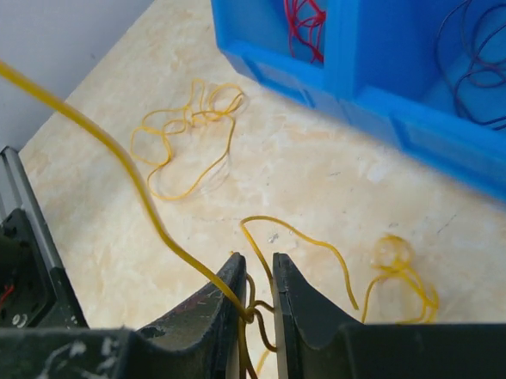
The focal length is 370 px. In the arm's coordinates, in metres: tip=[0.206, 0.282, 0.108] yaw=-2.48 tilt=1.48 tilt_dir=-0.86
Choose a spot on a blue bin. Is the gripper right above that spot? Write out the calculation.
Blue bin: at (376, 86)
Going straight down, the gripper lands at: (340, 325)
Error right in the picture ≈ 0.056 m
Error up in the picture ≈ 0.121 m
Picture right, in the arm's axes = (cos(yaw), sin(yaw)) = (cos(-2.48), sin(-2.48)) = (-0.789, -0.614)
Picture up, in the arm's axes = (-sin(yaw), cos(yaw)) = (0.614, -0.789)
Move = error right × picture right + error up × picture up = 0.056 × (-0.789, -0.614) + 0.121 × (0.614, -0.789) = (0.030, -0.130) m
Goal = tip + move = (0.206, 0.282) + (0.030, -0.130) = (0.236, 0.152) m
Length of the move = √(0.030² + (-0.130)²) = 0.133 m
Lined up (within 0.02 m)? 0.133 ≥ 0.02, so no
